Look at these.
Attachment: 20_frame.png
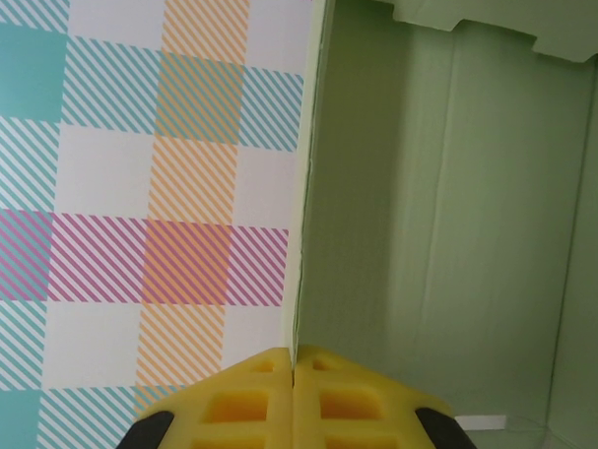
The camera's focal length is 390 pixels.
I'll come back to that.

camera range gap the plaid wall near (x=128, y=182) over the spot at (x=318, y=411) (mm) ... 327
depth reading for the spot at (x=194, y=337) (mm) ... 413
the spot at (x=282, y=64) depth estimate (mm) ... 431
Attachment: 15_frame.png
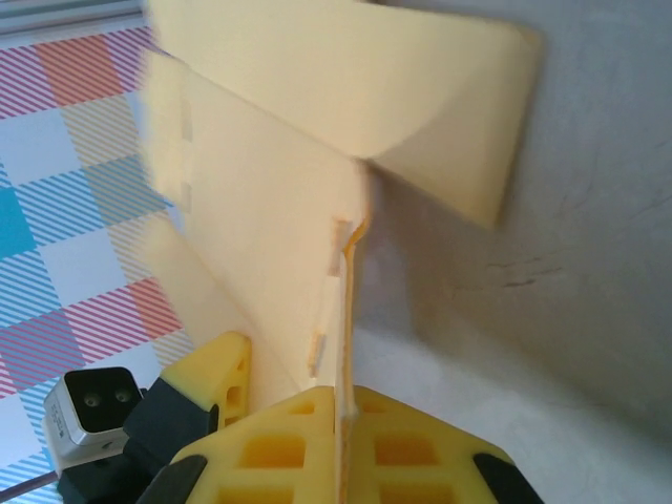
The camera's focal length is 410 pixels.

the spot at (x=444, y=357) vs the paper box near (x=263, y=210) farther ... paper box near (x=263, y=210)
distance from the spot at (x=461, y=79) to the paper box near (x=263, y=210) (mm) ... 110
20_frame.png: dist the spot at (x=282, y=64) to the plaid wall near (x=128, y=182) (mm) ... 211
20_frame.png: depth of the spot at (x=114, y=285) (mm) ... 390
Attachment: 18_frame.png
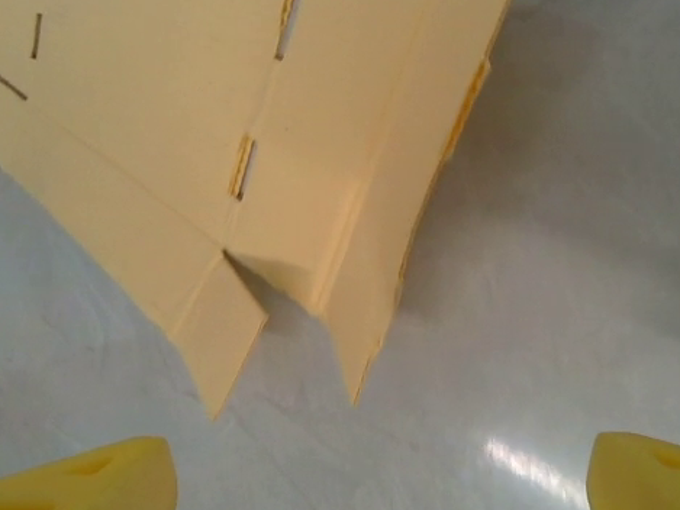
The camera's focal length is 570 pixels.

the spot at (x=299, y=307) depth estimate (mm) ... 176
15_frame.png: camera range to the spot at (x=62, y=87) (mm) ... 562
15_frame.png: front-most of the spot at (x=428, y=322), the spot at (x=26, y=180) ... spot at (x=428, y=322)
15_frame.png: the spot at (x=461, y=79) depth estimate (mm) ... 80
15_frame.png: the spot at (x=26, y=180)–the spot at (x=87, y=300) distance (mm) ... 180
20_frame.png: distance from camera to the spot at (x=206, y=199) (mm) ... 412
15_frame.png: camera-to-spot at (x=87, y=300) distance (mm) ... 570
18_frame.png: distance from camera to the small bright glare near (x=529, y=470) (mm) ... 134
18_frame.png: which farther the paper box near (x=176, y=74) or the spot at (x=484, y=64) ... paper box near (x=176, y=74)
